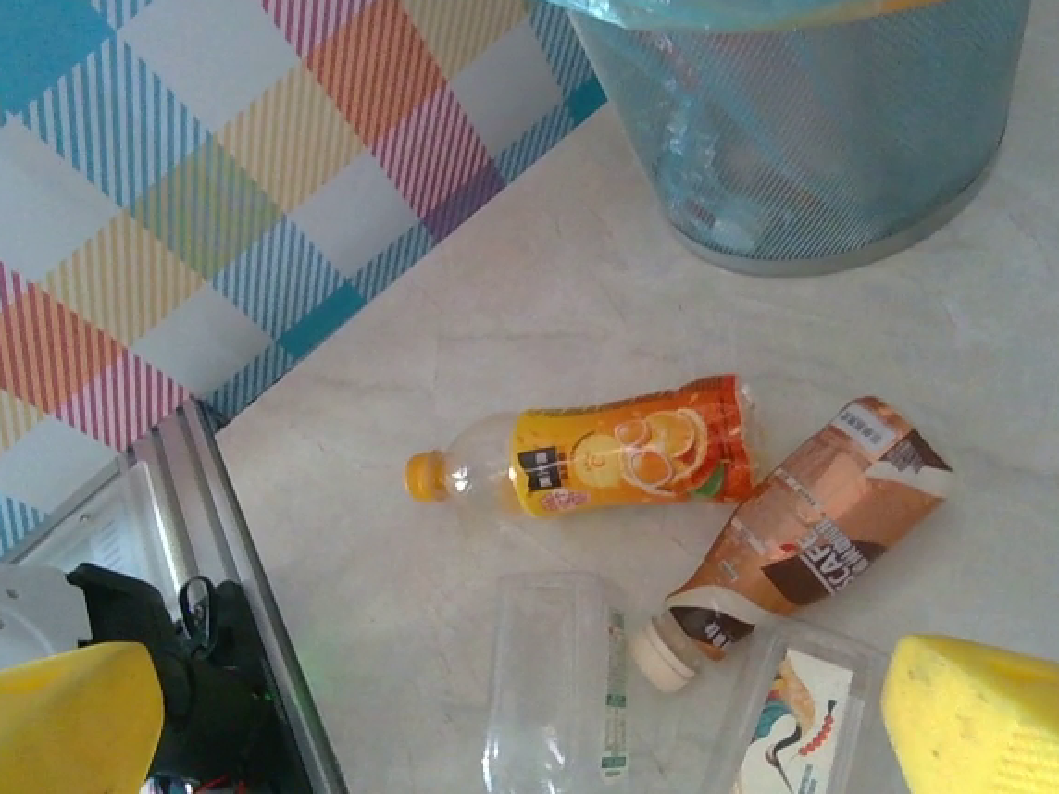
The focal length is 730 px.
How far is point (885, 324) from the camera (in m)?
0.406
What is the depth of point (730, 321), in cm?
45.2
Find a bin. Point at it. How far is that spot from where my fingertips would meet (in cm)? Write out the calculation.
Where the fingertips would meet: pixel (519, 678), depth ~ 9.3 cm
Bin: pixel (806, 150), depth ~ 34.7 cm
Forward = object depth - fingertip depth = 34.7 - 9.3 = 25.4 cm
Right of the fingertips ~ 14.2 cm
Down from the fingertips ~ -15.7 cm
Straight-line distance = sqrt(forward**2 + right**2 + down**2) = sqrt(25.4**2 + 14.2**2 + (-15.7)**2) = 33.1 cm
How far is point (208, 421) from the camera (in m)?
0.654
